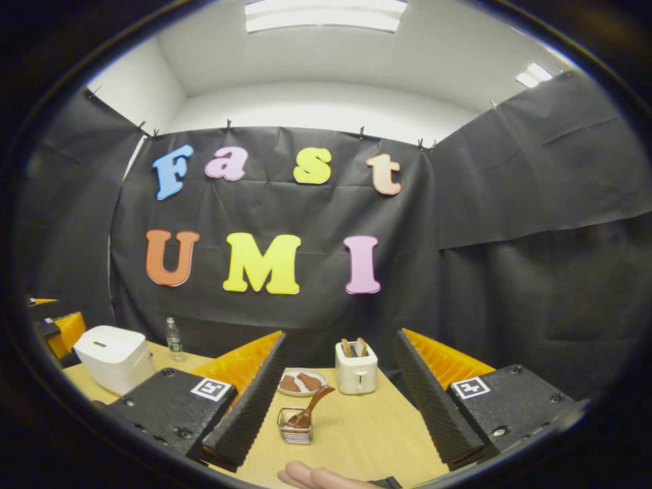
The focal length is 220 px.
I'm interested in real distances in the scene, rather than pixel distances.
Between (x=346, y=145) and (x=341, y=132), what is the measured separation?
0.366ft

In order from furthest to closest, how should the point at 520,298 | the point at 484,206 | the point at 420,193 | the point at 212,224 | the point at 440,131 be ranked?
the point at 440,131
the point at 420,193
the point at 212,224
the point at 484,206
the point at 520,298

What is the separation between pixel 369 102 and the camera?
1.423 meters

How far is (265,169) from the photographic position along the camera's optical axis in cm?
107.1

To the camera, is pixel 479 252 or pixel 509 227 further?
pixel 479 252

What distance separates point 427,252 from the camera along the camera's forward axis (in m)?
1.045

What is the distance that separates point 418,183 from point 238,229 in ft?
3.296

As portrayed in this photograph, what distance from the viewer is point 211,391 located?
5.8 cm

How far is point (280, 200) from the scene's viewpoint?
1.048 metres

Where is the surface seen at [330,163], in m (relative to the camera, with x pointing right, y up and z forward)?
(0.019, 0.502, 1.115)

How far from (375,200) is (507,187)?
0.670 meters

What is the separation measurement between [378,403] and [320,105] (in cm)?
201.9

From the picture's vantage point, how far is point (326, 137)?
1145 millimetres

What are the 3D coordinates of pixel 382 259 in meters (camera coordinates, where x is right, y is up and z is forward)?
(0.268, -0.079, 1.016)

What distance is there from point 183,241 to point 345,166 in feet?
3.148

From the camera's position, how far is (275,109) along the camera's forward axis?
1.314 meters

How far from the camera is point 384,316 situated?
98.1 centimetres

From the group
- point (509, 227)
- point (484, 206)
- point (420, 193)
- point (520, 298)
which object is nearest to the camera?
point (520, 298)

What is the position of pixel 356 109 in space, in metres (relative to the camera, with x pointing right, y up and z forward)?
(0.218, 1.192, 1.371)

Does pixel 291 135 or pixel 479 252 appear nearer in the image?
pixel 479 252

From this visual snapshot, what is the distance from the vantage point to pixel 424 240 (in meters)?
1.058

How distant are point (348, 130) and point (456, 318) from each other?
1.381 meters

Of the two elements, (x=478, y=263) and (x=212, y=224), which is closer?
(x=478, y=263)
